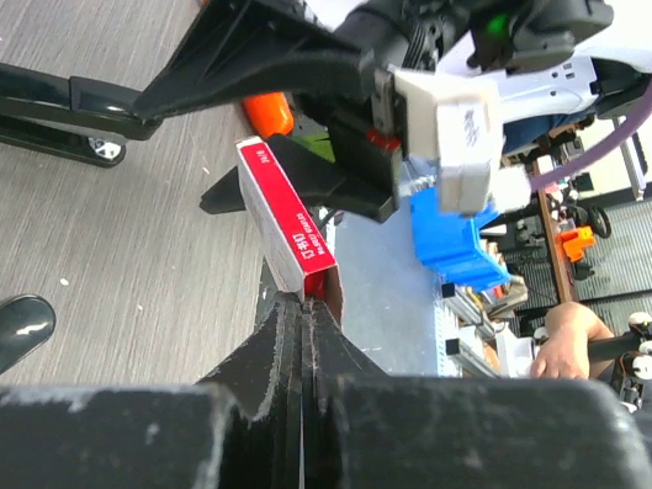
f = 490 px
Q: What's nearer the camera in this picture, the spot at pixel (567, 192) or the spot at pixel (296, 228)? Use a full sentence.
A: Out of the spot at pixel (567, 192) and the spot at pixel (296, 228), closest to the camera is the spot at pixel (296, 228).
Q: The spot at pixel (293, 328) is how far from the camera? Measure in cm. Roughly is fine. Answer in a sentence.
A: The distance between the camera and the spot at pixel (293, 328) comes out to 11 cm.
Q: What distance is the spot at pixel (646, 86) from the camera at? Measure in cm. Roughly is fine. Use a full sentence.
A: Along the camera's viewing axis, the spot at pixel (646, 86) is 46 cm out.
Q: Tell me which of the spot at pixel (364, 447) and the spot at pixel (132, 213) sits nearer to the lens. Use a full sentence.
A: Between the spot at pixel (132, 213) and the spot at pixel (364, 447), the nearer to the camera turns out to be the spot at pixel (364, 447).
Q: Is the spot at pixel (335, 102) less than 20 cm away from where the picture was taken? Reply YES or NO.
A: NO.
